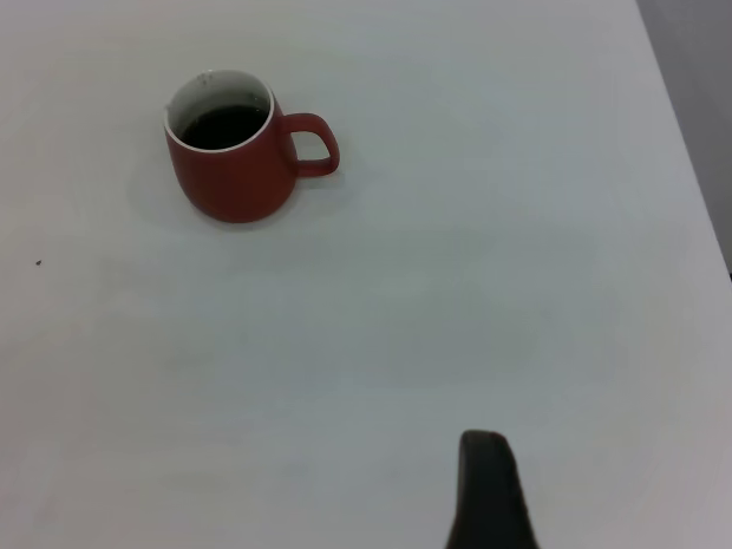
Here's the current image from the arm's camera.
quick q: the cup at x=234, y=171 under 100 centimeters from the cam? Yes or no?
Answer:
Yes.
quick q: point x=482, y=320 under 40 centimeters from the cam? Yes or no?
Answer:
No.
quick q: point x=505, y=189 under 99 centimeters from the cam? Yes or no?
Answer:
Yes.
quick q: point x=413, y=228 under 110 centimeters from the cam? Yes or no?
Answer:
Yes.
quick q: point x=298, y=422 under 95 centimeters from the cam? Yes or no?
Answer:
Yes.
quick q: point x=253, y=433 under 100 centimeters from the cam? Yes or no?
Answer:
Yes.
